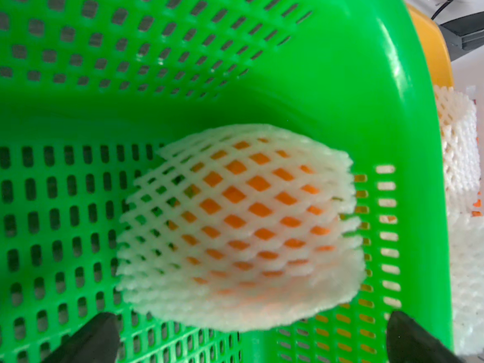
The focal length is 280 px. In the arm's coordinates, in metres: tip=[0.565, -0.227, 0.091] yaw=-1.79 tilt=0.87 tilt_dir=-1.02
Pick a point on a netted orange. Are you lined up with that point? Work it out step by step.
Netted orange: pixel (240, 225)
Going straight down, the gripper lands at: (222, 317)
Error right in the image ≈ 0.002 m
Error up in the image ≈ 0.032 m
Image right, in the arm's axes = (cos(yaw), sin(yaw)) = (cos(-1.79), sin(-1.79)) = (-0.217, -0.976)
Image up, in the arm's axes = (-sin(yaw), cos(yaw)) = (0.976, -0.217)
Move = error right × image right + error up × image up = 0.002 × (-0.217, -0.976) + 0.032 × (0.976, -0.217) = (0.031, -0.009) m
Goal = tip + move = (0.565, -0.227) + (0.031, -0.009) = (0.596, -0.236) m
Length of the move = √(0.031² + (-0.009)²) = 0.032 m
Lined up (within 0.02 m)? 0.032 ≥ 0.02, so no
